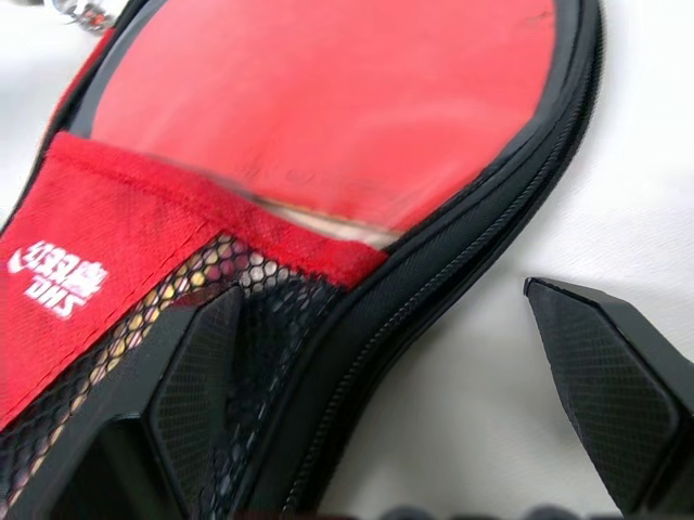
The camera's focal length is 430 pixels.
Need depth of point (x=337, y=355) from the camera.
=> 0.088 meters
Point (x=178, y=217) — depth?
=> 0.113 meters
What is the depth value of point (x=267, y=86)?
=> 0.127 meters
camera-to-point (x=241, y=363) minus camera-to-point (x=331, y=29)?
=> -0.036 meters
